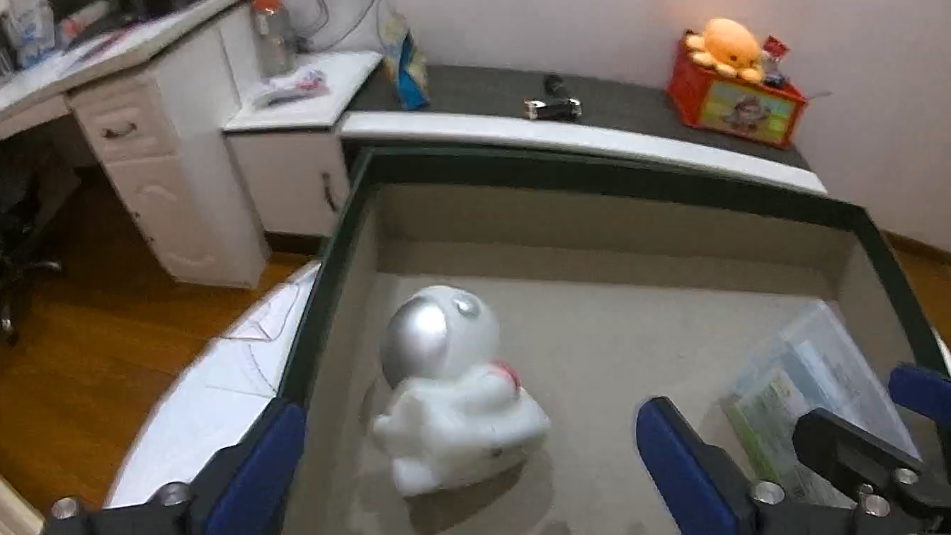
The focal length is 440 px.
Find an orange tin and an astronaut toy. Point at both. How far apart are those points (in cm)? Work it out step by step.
Orange tin: pixel (731, 96), depth ≈ 83.0 cm
Astronaut toy: pixel (455, 401), depth ≈ 11.9 cm
Difference in the image plane ≈ 78.7 cm
Depth difference = 83.0 − 11.9 = 71.1 cm
Straight-line distance = √(difference in the image plane² + depth difference²) = √(78.7² + 71.1²) = 106.1 cm
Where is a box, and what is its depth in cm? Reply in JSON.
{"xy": [328, 266], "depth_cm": 15.2}
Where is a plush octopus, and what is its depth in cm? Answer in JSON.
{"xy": [724, 40], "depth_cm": 75.4}
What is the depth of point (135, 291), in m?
1.110
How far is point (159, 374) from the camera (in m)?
0.937
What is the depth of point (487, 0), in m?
0.945
